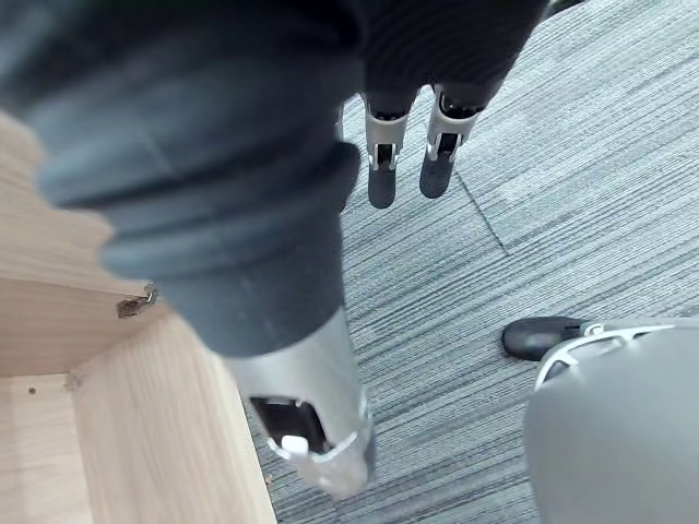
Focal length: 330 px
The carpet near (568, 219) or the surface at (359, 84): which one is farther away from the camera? carpet near (568, 219)
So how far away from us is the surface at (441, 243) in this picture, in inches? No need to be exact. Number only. 23
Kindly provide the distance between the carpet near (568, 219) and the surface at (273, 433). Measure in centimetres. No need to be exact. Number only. 60
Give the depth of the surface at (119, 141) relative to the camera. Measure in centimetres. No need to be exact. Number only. 4
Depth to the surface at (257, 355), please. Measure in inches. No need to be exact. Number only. 2
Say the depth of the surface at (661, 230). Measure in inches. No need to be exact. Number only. 19
